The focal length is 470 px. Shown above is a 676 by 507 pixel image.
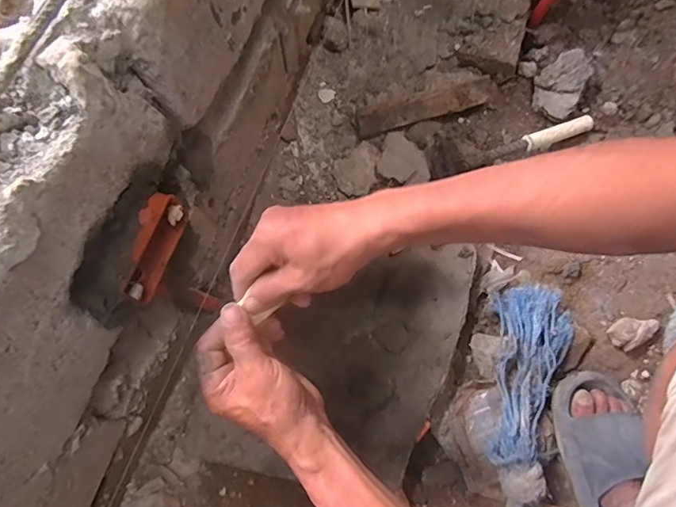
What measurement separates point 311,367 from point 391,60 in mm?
510

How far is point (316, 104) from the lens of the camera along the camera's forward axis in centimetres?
78.1

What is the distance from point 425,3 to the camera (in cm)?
79.2

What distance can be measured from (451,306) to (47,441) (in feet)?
1.656

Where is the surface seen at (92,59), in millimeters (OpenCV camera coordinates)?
(-181, -143, 357)

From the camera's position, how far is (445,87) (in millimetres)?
771

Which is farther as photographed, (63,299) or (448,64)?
(448,64)

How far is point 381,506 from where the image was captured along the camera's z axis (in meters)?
0.373

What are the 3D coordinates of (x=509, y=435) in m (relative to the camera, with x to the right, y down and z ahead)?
(0.226, 0.239, 0.611)

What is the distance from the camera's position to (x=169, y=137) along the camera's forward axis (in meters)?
0.447

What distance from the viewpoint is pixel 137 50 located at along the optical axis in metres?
0.376

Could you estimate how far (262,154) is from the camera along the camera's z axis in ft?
2.303

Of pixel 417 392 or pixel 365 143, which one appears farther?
pixel 365 143

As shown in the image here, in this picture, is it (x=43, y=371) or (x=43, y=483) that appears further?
(x=43, y=483)

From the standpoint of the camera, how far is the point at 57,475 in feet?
1.453

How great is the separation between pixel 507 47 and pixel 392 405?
60.8 centimetres

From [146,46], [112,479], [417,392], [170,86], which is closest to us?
[146,46]

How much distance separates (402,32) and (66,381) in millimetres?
688

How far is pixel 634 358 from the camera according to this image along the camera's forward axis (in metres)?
0.670

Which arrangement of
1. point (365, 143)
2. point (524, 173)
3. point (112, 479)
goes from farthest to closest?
point (365, 143) > point (112, 479) > point (524, 173)

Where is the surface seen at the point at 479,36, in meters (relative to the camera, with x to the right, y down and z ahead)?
(0.235, -0.360, 0.785)

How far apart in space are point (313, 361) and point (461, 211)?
36.2cm

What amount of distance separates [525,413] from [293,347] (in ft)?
1.062
